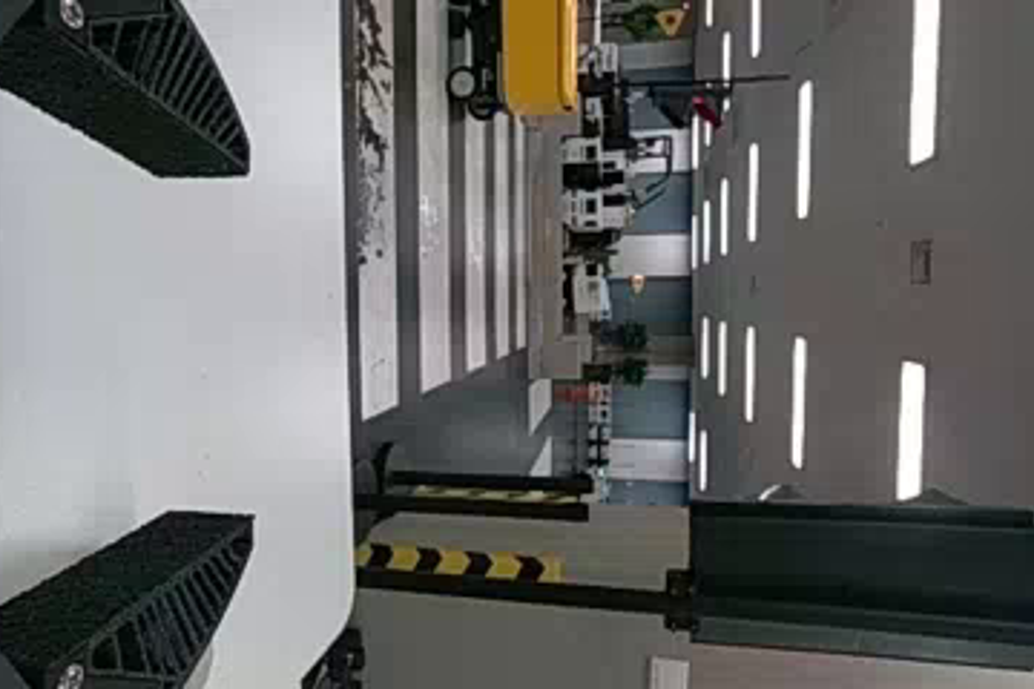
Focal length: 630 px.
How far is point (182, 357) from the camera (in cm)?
37.9
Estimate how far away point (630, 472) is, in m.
13.402
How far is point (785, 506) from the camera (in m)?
1.427
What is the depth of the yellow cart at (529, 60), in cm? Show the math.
Real size: about 59.3 cm
Edges: (472, 60), (575, 60)
Apparent size = 575 - 472 = 103 px
Depth = focal length * real size / apparent size = 630 * 59.3 / 103 = 362.7 cm
